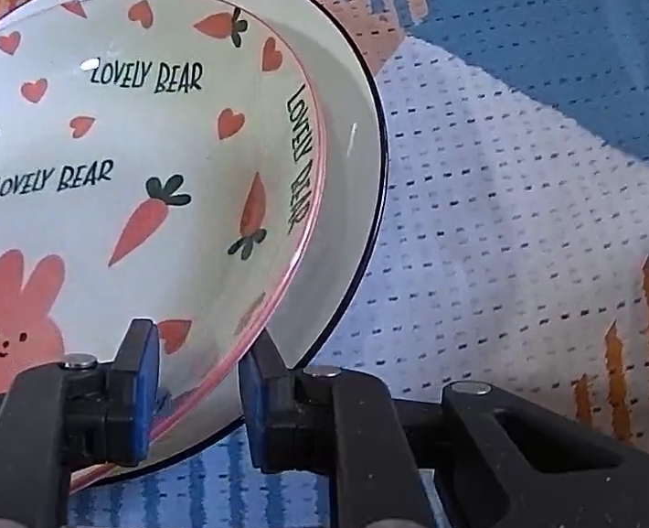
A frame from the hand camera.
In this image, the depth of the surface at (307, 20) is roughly 19.8 cm.
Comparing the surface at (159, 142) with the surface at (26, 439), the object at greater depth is the surface at (159, 142).
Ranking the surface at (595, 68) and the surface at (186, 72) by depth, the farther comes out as the surface at (595, 68).
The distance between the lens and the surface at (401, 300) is 22.4 cm.
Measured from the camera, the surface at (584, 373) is 20.4 cm away.
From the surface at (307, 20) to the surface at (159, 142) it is 6.0 cm.
